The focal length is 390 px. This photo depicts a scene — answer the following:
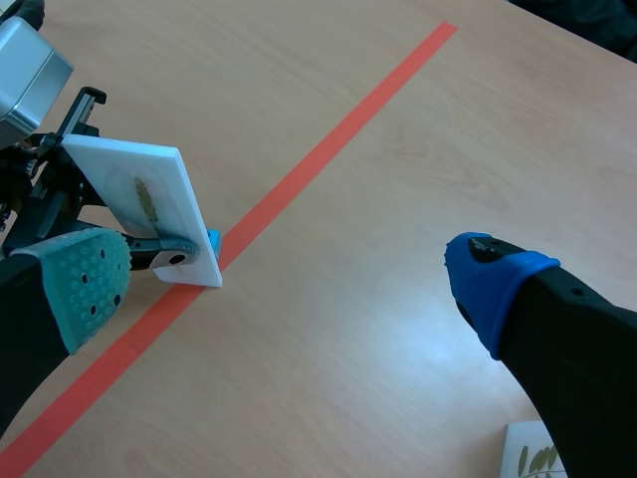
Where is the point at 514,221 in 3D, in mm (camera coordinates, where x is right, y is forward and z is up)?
(170, 347, 14)

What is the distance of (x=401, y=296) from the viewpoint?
30.7 cm

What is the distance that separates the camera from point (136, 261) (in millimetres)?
219

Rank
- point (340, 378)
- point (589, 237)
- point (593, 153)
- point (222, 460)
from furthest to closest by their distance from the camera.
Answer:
point (593, 153)
point (589, 237)
point (340, 378)
point (222, 460)

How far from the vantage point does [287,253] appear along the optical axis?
0.313 m

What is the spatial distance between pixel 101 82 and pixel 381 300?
33.7 centimetres

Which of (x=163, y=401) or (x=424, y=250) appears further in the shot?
(x=424, y=250)

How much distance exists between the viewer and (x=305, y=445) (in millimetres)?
255

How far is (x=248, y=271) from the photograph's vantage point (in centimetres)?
30.3

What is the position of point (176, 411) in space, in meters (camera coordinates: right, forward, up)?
(-0.098, 0.256, -0.116)

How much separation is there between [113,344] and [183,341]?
0.156 ft

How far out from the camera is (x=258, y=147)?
0.355 meters

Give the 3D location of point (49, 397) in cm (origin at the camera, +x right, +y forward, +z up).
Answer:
(-18.0, 25.1, -10.5)

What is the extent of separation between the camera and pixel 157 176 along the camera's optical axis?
0.195 meters

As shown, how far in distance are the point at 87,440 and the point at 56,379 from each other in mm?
46

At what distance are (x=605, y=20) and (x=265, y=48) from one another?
20.79 inches

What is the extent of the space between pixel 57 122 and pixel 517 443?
0.450 meters

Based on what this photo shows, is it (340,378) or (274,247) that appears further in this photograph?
(274,247)

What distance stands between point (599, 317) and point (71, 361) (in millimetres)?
304

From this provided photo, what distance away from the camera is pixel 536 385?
79 mm

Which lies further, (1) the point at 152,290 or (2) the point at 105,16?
(2) the point at 105,16

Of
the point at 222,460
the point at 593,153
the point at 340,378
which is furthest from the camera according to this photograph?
the point at 593,153

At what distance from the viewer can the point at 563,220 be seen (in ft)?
1.157
